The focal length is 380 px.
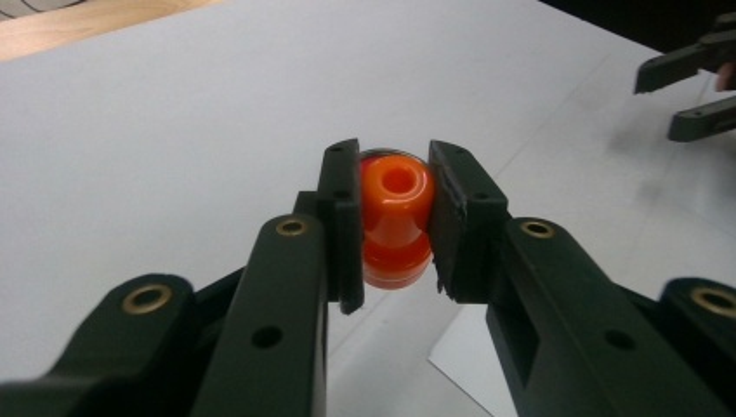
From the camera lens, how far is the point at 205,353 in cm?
6.2

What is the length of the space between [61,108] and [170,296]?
24.9cm

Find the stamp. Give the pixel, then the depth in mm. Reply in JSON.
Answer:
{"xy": [396, 216], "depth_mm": 98}

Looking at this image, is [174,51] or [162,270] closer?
[162,270]

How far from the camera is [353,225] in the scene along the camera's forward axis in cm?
8.0

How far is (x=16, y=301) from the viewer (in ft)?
0.524

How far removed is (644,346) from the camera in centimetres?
5.0

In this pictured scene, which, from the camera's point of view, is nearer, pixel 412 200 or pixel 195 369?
pixel 195 369

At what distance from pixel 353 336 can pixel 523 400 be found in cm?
11.3

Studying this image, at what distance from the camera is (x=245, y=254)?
0.190 metres

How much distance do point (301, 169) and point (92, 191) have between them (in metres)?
0.111

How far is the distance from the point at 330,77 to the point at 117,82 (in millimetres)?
150

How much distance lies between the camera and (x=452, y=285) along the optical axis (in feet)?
0.288

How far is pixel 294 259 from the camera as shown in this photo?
6.6 cm

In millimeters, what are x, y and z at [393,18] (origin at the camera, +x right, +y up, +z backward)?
(25, 191, -377)

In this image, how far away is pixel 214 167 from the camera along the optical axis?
22.2cm

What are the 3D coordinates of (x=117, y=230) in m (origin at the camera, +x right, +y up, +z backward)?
(-0.126, -0.011, -0.187)

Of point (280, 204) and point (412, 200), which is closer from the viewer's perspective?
point (412, 200)
